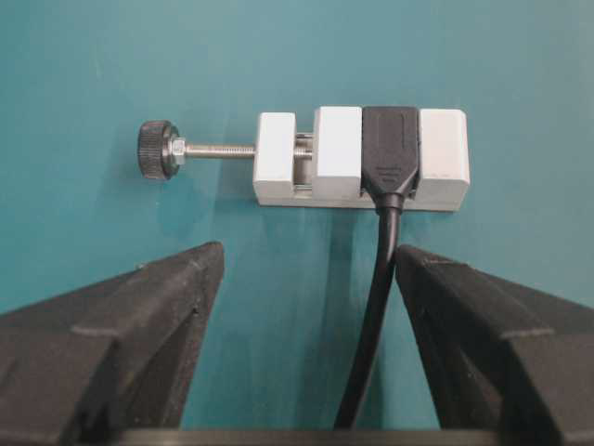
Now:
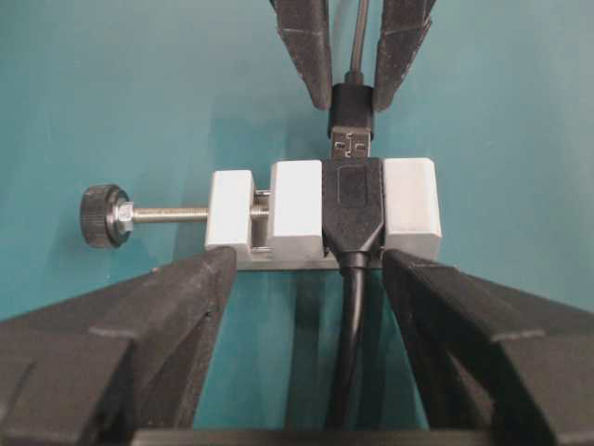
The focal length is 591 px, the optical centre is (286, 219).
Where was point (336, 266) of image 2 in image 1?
[372, 206]
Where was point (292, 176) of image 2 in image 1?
[334, 121]
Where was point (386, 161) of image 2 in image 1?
[422, 111]
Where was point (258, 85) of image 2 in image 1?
[299, 30]
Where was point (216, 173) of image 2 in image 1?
[262, 114]
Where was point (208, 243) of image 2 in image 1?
[255, 180]
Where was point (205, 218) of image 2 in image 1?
[252, 156]
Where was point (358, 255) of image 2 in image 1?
[394, 197]
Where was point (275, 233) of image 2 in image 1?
[318, 173]
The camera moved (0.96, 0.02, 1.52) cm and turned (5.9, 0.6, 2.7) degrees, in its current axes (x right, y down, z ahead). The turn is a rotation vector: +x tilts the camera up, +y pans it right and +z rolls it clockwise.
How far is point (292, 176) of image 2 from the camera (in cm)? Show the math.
In image 1: (334, 121)
Lens distortion: small
With the camera's turn undone = (334, 121) rotated by (-5.9, -0.6, -2.7) degrees = (324, 181)
Disparity in x = 324 − 292 = 32 px
Pixels from centre = 324 − 286 = 38 px
Depth = (focal length × move right − pixels from centre × move ahead) / disparity = (591 × 0.96 − 38 × 1.52) / 32 = (567.36 − 57.76) / 32 = 509.6 / 32 = 15.9 cm
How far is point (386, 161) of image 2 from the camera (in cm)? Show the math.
In image 1: (422, 111)
Lens distortion: small
With the camera's turn undone = (422, 111) rotated by (-5.9, -0.6, -2.7) degrees = (410, 167)
Disparity in x = 410 − 386 = 24 px
Pixels from centre = 410 − 286 = 124 px
Depth = (focal length × move right − pixels from centre × move ahead) / disparity = (591 × 0.96 − 124 × 1.52) / 24 = (567.36 − 188.48) / 24 = 378.88 / 24 = 15.8 cm
